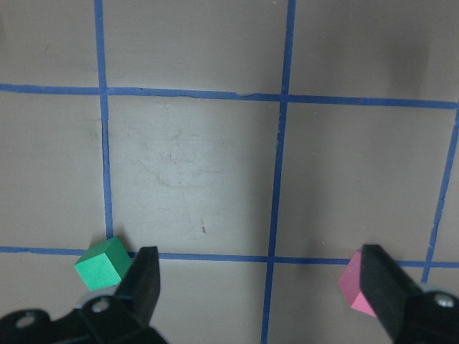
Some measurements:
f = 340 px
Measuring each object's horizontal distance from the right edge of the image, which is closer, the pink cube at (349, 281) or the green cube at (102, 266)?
the pink cube
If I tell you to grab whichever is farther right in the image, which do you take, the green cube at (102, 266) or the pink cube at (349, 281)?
the pink cube
